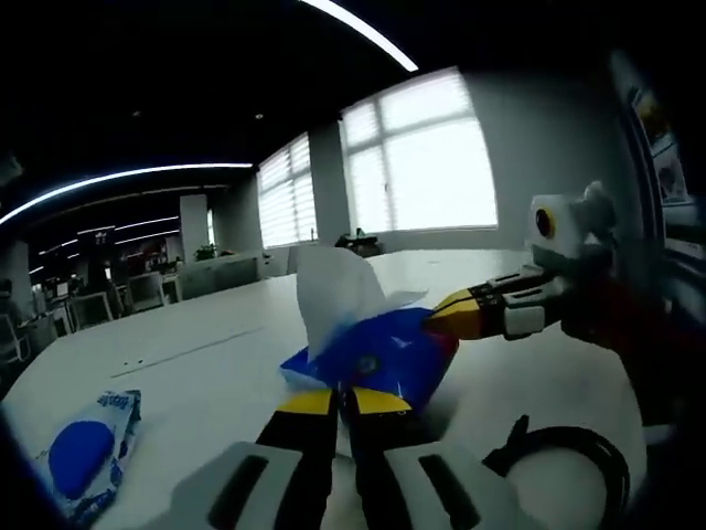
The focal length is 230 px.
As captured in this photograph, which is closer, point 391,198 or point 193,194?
point 391,198

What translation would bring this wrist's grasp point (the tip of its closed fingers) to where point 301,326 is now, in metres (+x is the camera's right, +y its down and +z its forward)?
(-0.086, 0.039, 0.291)

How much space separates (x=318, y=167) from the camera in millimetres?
3001

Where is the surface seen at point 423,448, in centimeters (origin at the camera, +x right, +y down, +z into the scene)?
(2.3, 5.4, 5.6)

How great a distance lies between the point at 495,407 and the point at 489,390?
26mm

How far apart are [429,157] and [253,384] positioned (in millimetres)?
2483

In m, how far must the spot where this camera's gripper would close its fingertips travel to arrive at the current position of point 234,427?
0.139

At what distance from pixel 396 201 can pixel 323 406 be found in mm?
2571

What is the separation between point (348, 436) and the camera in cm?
15.3

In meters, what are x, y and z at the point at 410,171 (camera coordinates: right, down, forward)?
(0.647, -1.127, 2.261)

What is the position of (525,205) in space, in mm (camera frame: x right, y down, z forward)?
(1529, -622, 1543)

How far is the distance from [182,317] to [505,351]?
0.729 meters

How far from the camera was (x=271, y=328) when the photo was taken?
16.31 inches

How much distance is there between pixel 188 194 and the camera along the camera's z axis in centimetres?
407.0

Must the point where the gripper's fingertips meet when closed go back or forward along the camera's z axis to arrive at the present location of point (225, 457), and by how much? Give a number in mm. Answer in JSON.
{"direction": "back", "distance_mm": 78}

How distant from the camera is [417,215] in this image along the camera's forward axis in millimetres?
2314

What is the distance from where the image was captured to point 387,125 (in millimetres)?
2312

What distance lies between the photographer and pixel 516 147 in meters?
1.450

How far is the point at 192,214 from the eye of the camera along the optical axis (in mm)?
4188

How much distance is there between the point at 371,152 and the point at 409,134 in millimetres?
545

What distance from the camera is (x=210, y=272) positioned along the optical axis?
1003 millimetres

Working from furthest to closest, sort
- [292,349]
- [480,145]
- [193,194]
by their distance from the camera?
[193,194] > [480,145] > [292,349]

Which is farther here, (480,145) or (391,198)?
(391,198)

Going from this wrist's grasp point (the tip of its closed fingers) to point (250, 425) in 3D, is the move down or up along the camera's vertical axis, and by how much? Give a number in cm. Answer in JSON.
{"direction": "down", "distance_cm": 8.3}

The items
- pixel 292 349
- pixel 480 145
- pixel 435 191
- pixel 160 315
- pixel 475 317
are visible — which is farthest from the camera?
pixel 435 191

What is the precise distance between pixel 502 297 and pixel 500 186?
213.3cm

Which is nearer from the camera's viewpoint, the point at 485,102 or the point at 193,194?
the point at 485,102
